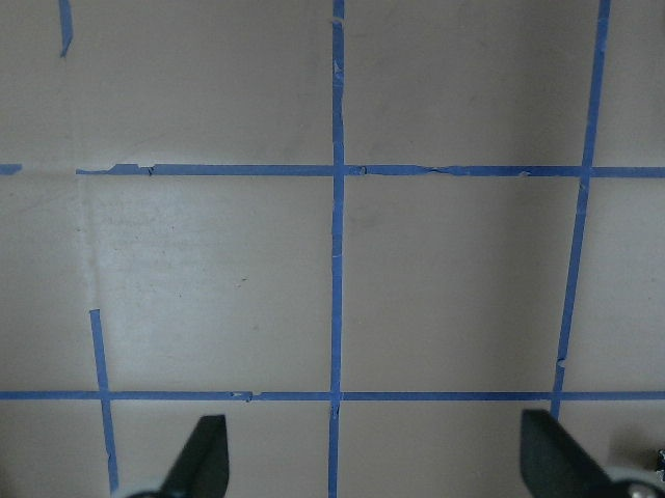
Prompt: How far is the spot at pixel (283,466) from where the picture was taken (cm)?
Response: Its depth is about 54.1 centimetres.

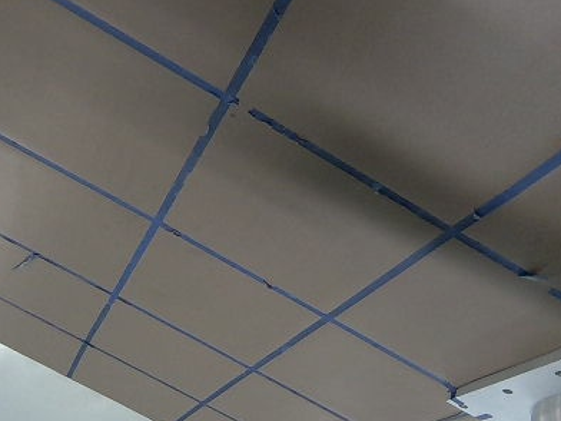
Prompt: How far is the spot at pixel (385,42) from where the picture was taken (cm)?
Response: Its depth is about 49.9 centimetres.

